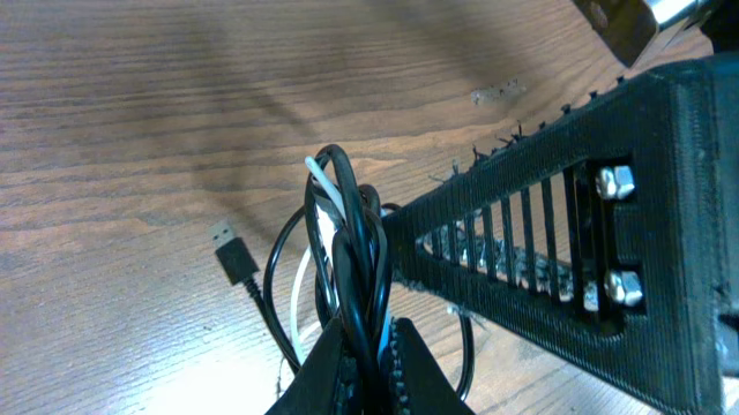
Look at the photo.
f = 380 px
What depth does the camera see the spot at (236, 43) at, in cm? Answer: The camera is 28.9 cm from the spot at (236, 43).
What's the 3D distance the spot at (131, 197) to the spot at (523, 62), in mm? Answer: I get 410 mm.
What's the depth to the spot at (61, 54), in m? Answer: 0.240 m, roughly.
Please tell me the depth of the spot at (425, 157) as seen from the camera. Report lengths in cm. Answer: About 35.1 cm.
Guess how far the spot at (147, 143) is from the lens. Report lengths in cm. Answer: Depth: 25.5 cm.
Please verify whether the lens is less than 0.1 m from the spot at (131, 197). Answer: No.
